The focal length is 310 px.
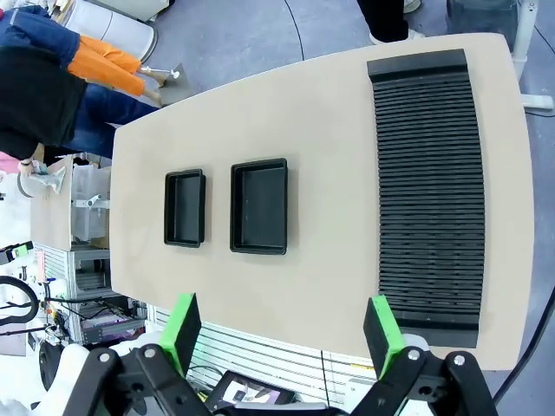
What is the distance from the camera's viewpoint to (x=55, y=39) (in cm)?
131.6

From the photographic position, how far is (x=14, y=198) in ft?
7.767

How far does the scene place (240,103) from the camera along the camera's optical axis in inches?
27.43

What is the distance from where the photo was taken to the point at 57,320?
1.658 meters

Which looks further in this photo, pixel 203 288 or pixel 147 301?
pixel 147 301

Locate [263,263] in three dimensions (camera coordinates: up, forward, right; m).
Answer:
(-0.102, 0.654, -0.029)

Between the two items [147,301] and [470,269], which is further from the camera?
[147,301]

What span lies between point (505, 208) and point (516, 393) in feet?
4.129

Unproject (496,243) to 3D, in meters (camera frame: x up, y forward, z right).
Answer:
(-0.044, 0.412, 0.355)

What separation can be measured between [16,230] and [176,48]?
2.422 m

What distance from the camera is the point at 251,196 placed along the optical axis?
26.48 inches

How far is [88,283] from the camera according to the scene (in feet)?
7.235

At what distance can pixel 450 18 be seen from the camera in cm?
105.1

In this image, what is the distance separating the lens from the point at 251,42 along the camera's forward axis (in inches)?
71.14

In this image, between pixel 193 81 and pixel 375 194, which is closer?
pixel 375 194

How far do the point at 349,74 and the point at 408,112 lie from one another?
15.4 centimetres

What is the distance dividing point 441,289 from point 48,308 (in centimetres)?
238.7
